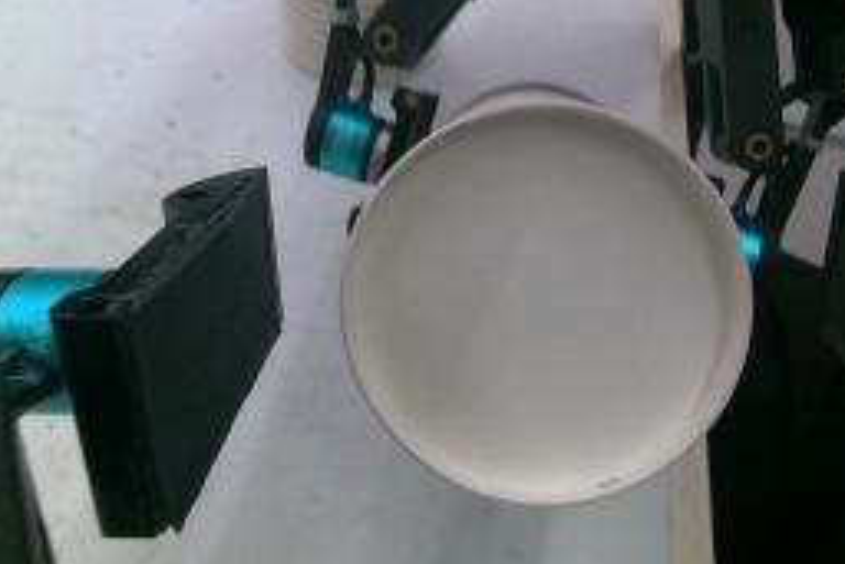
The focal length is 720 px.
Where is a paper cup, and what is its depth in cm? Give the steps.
Position in the image: (546, 301)
Edge pixels: (404, 159), (689, 444)
Span in the image = √((689 − 404)² + (444 − 159)²) = 403 px
True span ≈ 5.5 cm
Depth = focal length × true span / span in the image = 720 × 5.5 / 403 = 9.8 cm
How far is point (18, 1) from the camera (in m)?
0.317
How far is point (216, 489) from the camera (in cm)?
19.6
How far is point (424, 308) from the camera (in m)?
0.099
